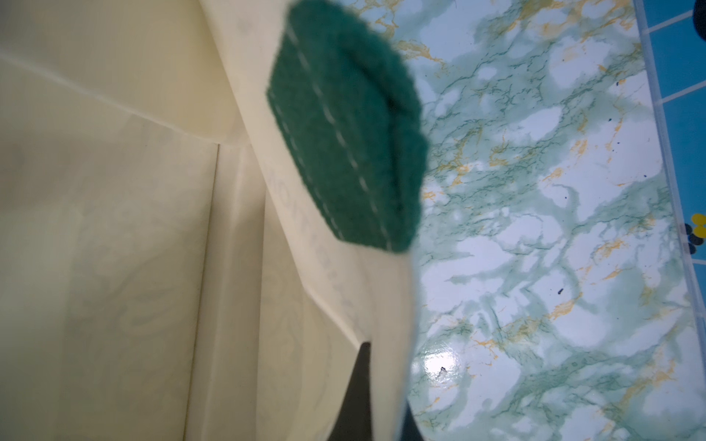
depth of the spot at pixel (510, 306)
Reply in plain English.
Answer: From where the picture was taken, the spot at pixel (510, 306) is about 234 mm away.
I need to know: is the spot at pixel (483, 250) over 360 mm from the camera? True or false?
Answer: false
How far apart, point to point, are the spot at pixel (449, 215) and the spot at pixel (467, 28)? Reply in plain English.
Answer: The real-world distance between the spot at pixel (449, 215) and the spot at pixel (467, 28) is approximately 164 mm.
